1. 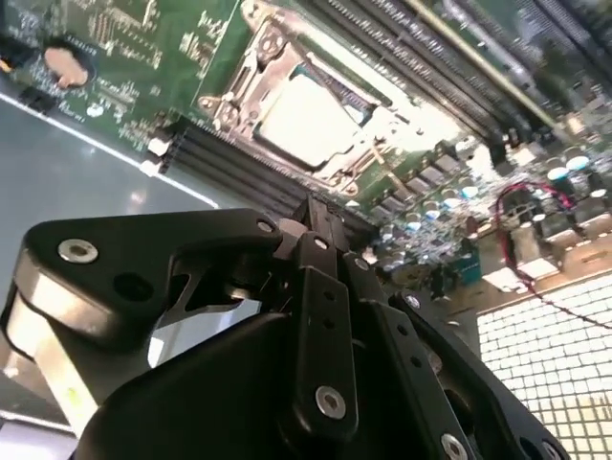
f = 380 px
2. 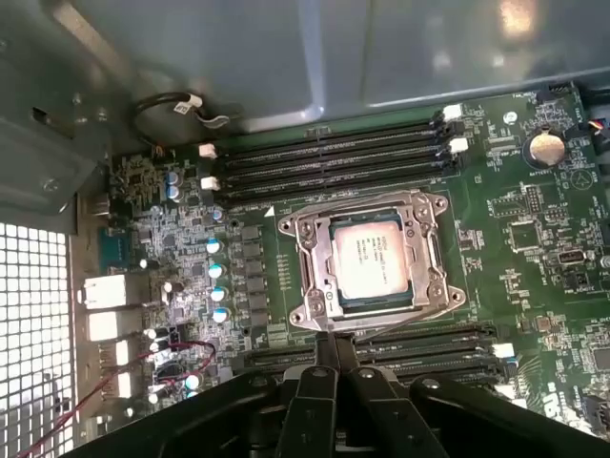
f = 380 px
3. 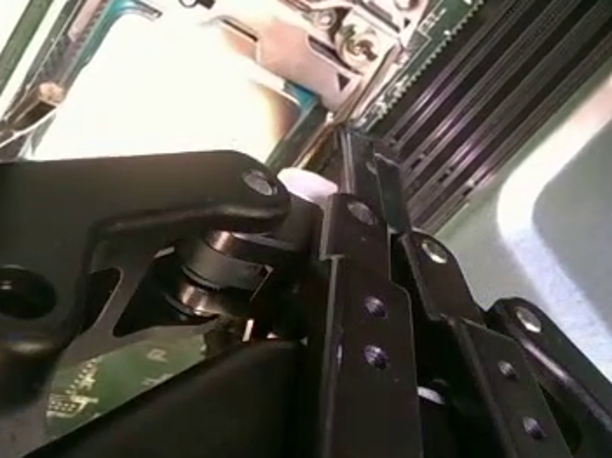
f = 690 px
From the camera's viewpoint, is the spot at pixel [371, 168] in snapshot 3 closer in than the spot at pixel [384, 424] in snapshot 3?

no

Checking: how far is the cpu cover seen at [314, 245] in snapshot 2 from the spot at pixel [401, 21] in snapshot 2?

Looks like 4.8 inches.

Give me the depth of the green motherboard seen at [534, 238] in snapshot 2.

Looks like 8.6 inches.

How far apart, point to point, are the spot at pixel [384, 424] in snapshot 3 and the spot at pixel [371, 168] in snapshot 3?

I get 2.9 inches.

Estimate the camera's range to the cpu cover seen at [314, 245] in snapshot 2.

The camera is 8.8 inches from the cpu cover seen at [314, 245] in snapshot 2.

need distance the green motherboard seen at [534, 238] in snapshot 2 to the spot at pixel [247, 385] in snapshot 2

approx 7.6 inches

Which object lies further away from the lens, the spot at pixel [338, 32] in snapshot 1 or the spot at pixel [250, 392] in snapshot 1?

The spot at pixel [338, 32] in snapshot 1 is further.

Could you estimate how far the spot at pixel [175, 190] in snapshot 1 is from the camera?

9.3 inches.

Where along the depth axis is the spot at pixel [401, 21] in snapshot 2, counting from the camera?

About 6.2 inches from the camera.

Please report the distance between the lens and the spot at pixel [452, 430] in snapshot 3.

I'd estimate 3.4 inches.

